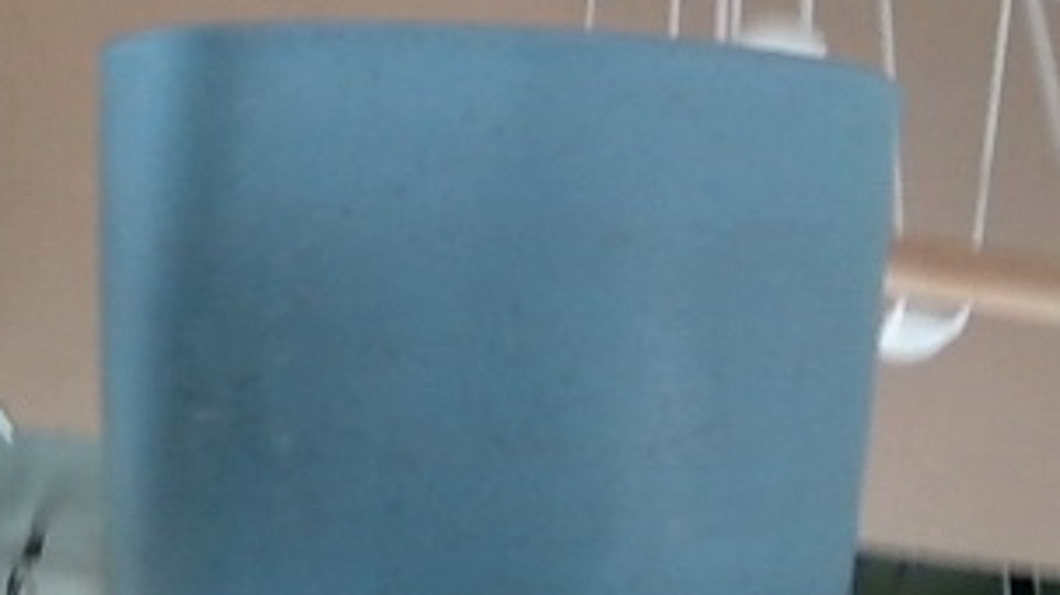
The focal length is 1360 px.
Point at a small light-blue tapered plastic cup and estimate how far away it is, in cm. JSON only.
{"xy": [491, 519], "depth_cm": 9.8}
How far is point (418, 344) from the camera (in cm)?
9.5
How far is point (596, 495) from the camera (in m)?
0.099
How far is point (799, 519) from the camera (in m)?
0.109
